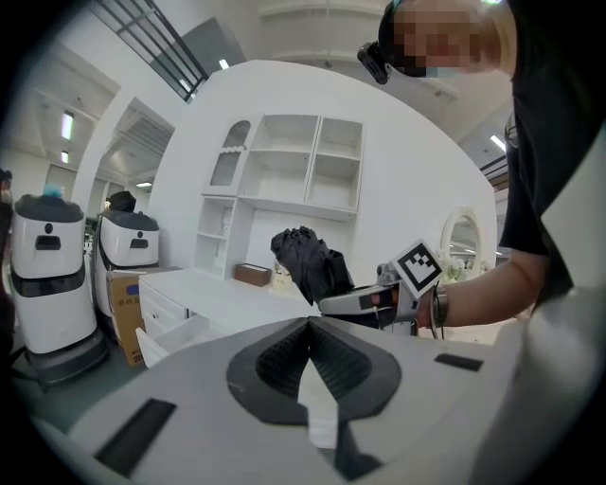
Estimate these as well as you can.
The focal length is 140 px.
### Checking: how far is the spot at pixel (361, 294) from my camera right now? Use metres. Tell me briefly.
Roughly 0.177 m.

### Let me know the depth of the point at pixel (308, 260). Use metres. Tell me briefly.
Somewhere near 0.216 m.

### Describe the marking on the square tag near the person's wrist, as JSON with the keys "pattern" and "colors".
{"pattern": "blocky square fiducial marker", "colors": ["black", "white"]}

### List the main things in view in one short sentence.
A person, a white desk with shelves and a drawer, two white-and-black robots, a cardboard box, a mirror, a bundle of black fabric and a gripper are in view.

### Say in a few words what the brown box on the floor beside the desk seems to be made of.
Corrugated cardboard

